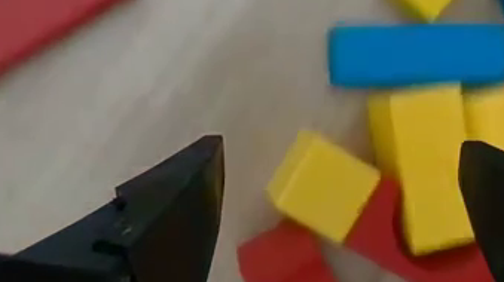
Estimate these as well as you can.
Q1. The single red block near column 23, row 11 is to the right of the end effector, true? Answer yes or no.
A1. No

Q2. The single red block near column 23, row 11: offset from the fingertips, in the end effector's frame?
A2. It's 4.3 in left, 0.9 in up and 2.7 in forward.

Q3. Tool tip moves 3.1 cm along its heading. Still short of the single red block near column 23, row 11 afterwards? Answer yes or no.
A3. Yes

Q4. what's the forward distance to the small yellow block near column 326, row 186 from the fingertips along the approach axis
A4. 2.2 in ahead.

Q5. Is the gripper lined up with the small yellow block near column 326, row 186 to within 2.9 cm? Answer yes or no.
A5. No

